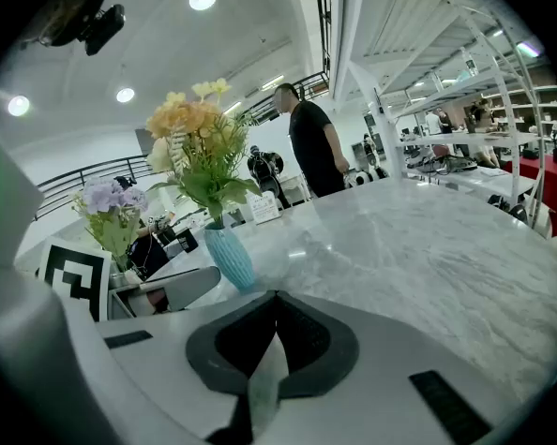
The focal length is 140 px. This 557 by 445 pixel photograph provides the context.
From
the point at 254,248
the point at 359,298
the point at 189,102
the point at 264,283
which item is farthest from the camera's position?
the point at 254,248

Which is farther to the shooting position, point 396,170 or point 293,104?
point 396,170

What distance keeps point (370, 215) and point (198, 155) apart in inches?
13.16

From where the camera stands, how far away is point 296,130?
0.999 meters

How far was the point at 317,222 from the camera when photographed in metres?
0.373

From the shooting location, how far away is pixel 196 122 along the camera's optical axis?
0.112 meters

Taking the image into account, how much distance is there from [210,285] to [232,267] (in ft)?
0.216

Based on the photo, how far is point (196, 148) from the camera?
0.127 meters

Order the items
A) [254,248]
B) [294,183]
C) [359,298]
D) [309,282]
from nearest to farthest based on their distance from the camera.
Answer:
[359,298] < [309,282] < [254,248] < [294,183]

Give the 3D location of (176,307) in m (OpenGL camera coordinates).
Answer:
(-0.104, -0.087, -0.113)

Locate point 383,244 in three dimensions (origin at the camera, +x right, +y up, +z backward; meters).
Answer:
(0.165, -0.034, -0.193)

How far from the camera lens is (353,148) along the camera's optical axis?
4595 millimetres

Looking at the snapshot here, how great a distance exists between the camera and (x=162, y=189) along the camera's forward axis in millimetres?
3807

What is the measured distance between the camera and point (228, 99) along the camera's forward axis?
544.8 cm

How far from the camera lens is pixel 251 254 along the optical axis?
0.357 m

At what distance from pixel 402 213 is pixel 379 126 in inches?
106.91

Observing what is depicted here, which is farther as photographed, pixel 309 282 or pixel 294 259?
pixel 294 259

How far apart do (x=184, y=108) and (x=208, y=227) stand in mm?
168

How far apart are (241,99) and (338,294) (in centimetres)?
870.0

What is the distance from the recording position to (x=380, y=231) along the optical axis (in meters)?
0.222

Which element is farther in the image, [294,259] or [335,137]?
[335,137]

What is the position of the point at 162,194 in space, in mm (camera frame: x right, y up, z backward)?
(-3758, 920, -3791)

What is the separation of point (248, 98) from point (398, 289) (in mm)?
8650
